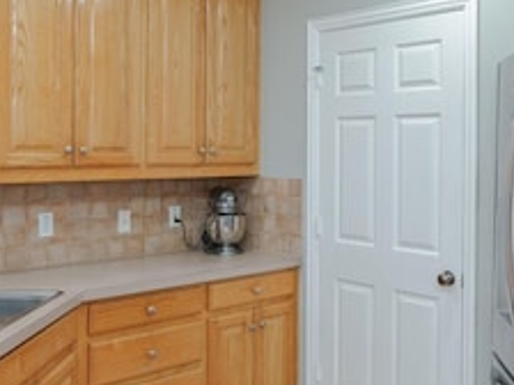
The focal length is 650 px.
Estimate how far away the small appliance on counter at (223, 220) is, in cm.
338.7
